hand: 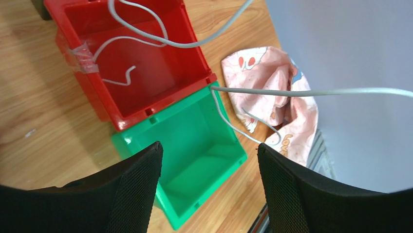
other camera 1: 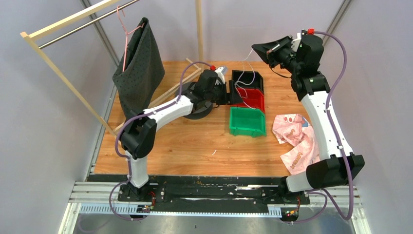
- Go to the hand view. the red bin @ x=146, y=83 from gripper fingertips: 181 millimetres
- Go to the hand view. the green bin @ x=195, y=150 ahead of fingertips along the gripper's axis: 96 millimetres
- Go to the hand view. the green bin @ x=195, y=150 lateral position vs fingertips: 26 millimetres left
